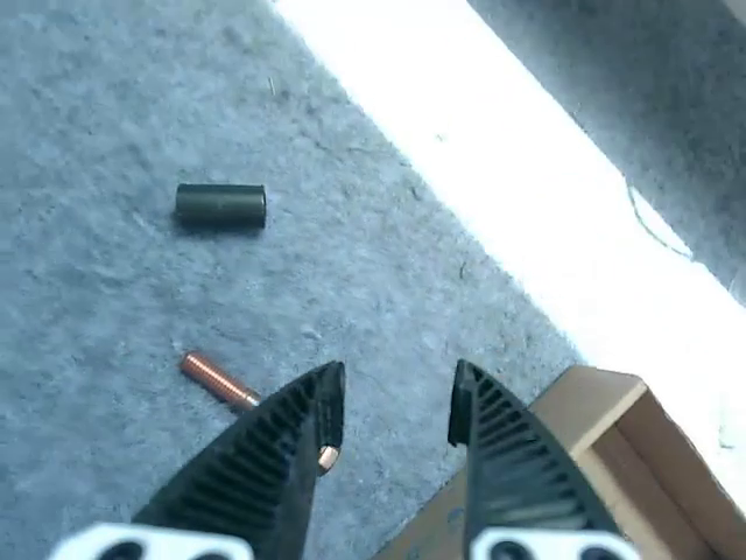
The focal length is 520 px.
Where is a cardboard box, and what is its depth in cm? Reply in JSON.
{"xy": [595, 408], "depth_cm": 21.1}
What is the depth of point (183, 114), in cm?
22.5
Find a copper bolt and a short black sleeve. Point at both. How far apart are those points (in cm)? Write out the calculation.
Copper bolt: at (223, 383), depth: about 21.6 cm
Short black sleeve: at (219, 207), depth: about 21.2 cm
Offset across the image: about 7.2 cm
Depth offset = 21.6 - 21.2 = 0.4 cm
Straight-line distance = sqrt(offset across the image^2 + depth offset^2) = sqrt(7.2^2 + 0.4^2) = 7.2 cm
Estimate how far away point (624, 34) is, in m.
0.275
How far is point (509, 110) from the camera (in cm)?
25.9
